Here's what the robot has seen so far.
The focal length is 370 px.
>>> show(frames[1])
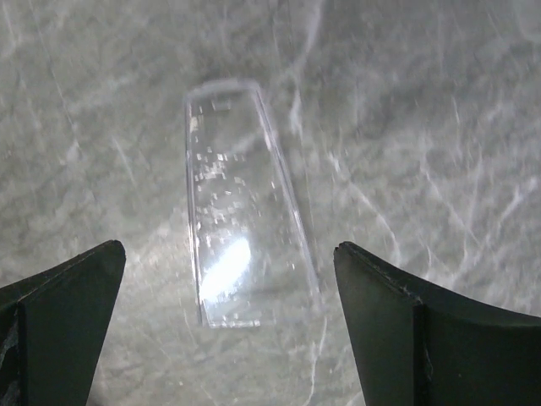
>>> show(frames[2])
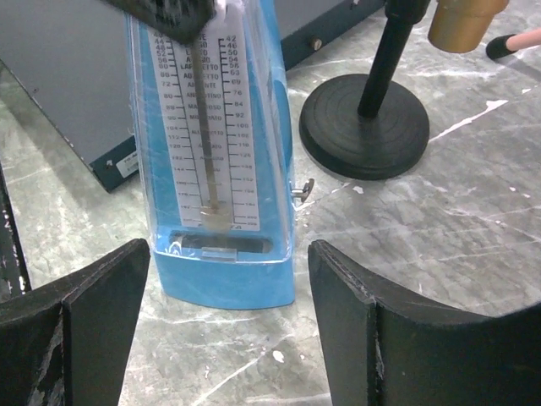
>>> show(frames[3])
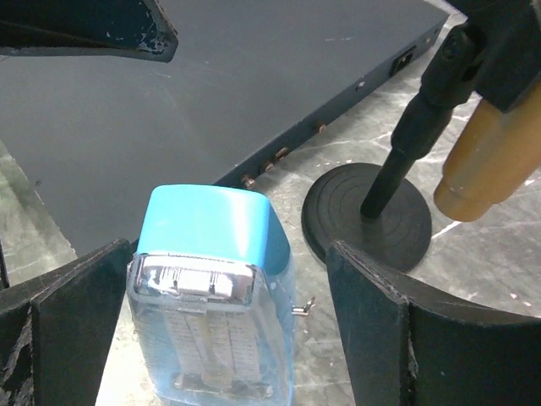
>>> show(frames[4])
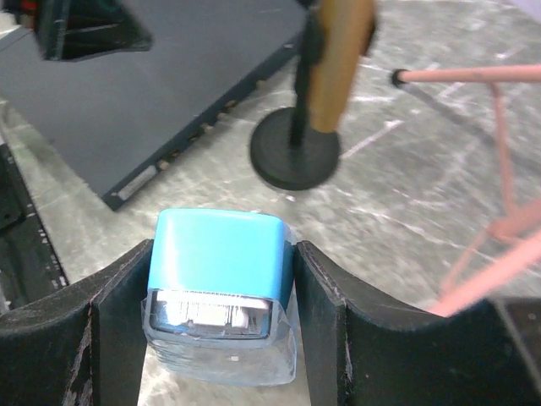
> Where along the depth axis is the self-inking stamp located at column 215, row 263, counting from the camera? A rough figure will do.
Roughly 108 millimetres
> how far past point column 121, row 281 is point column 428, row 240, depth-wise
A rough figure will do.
Roughly 313 millimetres
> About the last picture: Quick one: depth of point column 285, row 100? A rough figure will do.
Roughly 479 millimetres
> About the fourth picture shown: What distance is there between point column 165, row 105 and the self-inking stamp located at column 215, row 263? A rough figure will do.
Roughly 355 millimetres
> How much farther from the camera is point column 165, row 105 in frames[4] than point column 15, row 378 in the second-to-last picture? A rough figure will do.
348 millimetres
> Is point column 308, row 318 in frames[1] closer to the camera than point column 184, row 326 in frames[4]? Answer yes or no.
No
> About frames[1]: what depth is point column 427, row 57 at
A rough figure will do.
Roughly 178 millimetres
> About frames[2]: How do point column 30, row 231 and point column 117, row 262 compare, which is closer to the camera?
Point column 117, row 262
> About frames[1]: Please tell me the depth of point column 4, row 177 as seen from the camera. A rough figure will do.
Roughly 198 millimetres
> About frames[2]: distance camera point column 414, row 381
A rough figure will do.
Roughly 62 millimetres
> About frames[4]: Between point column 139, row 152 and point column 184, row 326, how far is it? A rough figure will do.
Roughly 325 millimetres
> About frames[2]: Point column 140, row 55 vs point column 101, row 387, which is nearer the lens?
Point column 101, row 387
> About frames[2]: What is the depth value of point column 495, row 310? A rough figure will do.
Roughly 257 millimetres
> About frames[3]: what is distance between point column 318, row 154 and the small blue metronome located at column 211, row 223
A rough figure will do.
Roughly 272 millimetres
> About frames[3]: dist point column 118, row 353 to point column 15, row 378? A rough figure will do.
Roughly 223 millimetres
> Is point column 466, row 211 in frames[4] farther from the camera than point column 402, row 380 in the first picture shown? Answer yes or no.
Yes
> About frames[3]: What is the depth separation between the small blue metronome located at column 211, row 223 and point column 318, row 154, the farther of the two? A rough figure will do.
Roughly 259 millimetres
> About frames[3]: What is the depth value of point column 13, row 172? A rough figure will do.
Roughly 345 millimetres
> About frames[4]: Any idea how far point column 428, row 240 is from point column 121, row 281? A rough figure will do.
Roughly 378 millimetres
